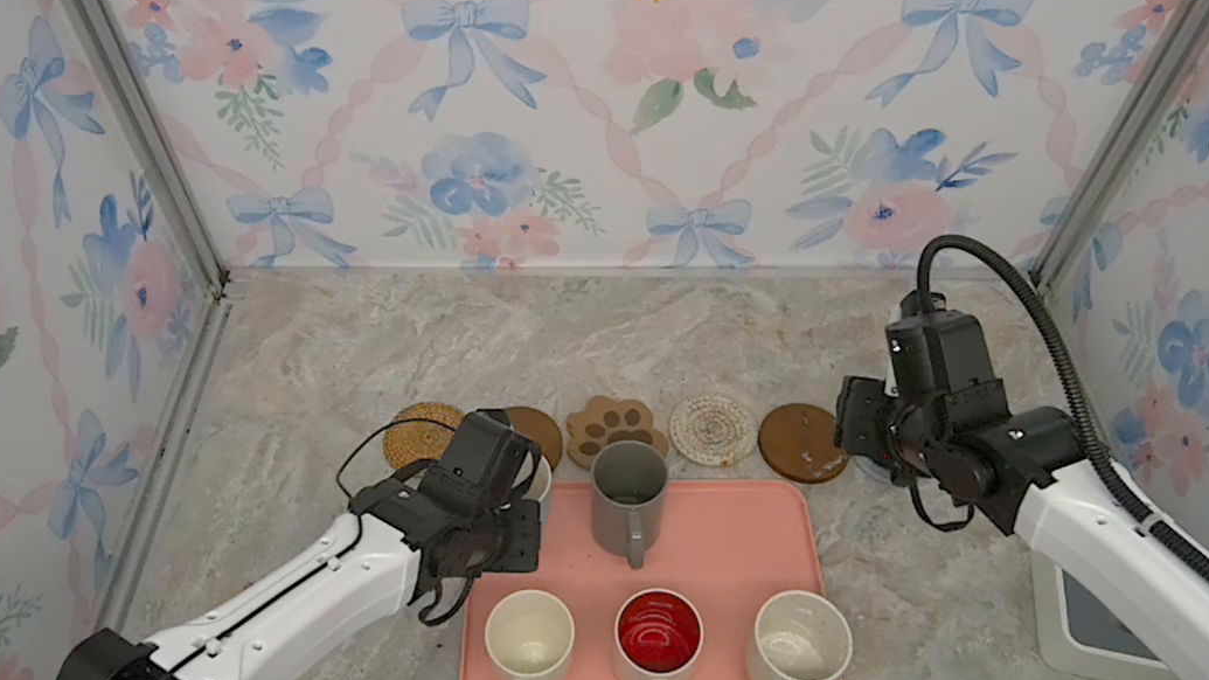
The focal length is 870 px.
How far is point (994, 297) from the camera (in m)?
1.215
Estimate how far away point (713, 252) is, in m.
1.250
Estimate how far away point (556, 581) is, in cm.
95.2
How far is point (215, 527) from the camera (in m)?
0.983
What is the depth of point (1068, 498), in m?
0.536
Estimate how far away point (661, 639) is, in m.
0.883
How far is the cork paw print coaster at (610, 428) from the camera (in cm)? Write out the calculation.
Endpoints: (567, 439), (654, 417)
Actual size ≈ 11.0 cm
Apparent size = √((654 − 567)² + (439 − 417)²) = 90 px
Depth = focal length × actual size ÷ apparent size = 870 × 11.0 ÷ 90 = 106.3 cm
